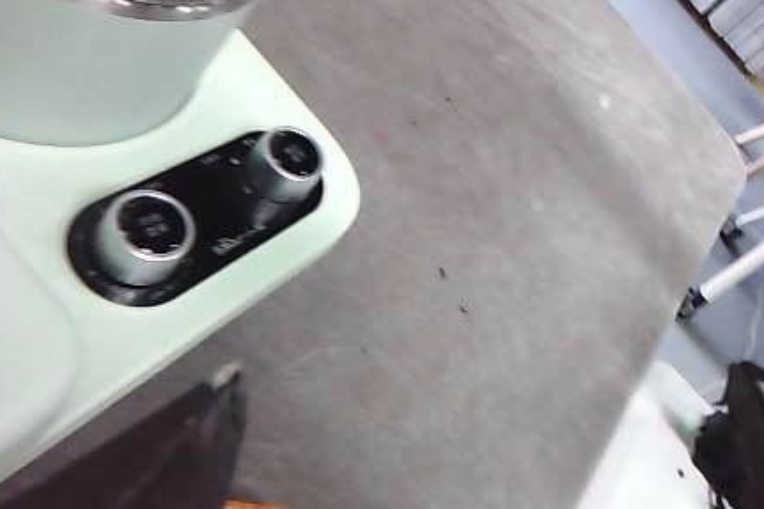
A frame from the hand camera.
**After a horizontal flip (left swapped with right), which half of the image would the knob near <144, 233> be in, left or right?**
Right

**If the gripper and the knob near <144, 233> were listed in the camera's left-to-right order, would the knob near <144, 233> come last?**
No

